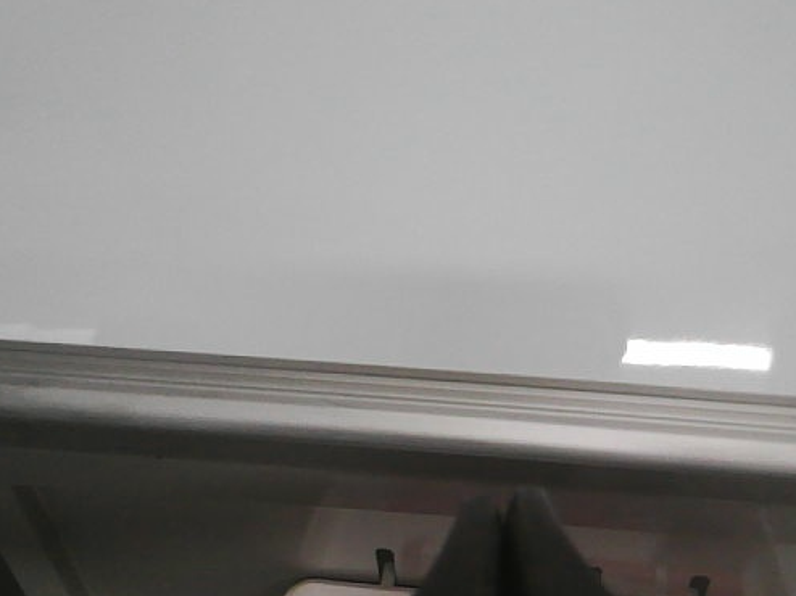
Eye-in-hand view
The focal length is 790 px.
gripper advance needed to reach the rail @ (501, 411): 3 inches
